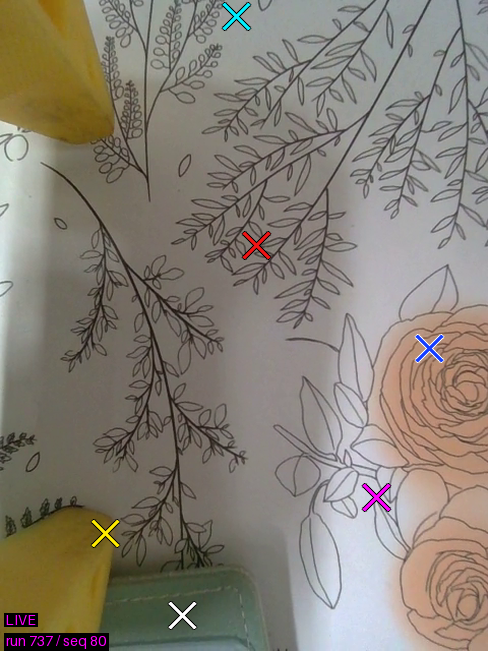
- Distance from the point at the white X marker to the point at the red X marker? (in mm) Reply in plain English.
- The vector from the point at the red X marker to the point at the white X marker has a length of 81 mm.
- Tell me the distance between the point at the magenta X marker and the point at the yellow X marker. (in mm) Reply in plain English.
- The point at the magenta X marker and the point at the yellow X marker sit about 61 mm from each other.
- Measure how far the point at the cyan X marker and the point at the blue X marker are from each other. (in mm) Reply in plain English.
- The real-world distance between the point at the cyan X marker and the point at the blue X marker is approximately 93 mm.
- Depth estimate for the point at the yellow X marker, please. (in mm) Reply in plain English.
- The point at the yellow X marker is at a depth of 89 mm.
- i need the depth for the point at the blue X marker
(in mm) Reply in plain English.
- The camera depth at the point at the blue X marker is 88 mm.
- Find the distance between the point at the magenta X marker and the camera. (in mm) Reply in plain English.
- The distance from the camera to the point at the magenta X marker comes out to 87 mm.
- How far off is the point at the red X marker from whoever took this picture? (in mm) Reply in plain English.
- The range from the camera to the point at the red X marker is 93 mm.
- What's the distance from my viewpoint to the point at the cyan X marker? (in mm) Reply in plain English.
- The distance from the camera to the point at the cyan X marker is 98 mm.
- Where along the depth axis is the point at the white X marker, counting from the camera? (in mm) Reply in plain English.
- The picture puts the point at the white X marker at a depth of 81 mm.
